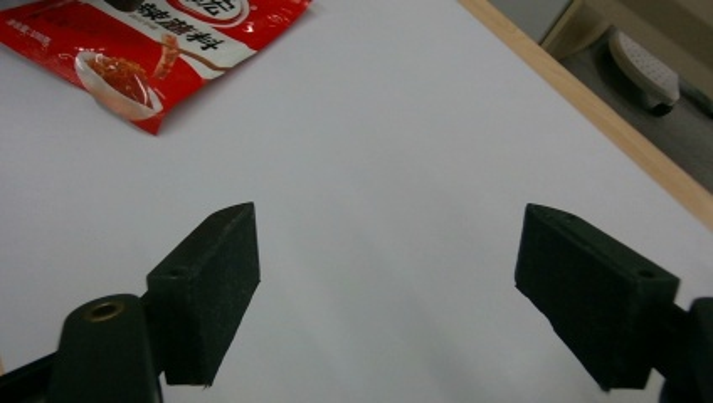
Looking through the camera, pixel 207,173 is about two hundred fifty-three millimetres away.
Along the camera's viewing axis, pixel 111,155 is two hundred forty-three millimetres out.
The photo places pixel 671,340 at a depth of sixty-six millimetres.
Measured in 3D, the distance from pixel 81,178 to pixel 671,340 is two hundred eighty-eight millimetres.
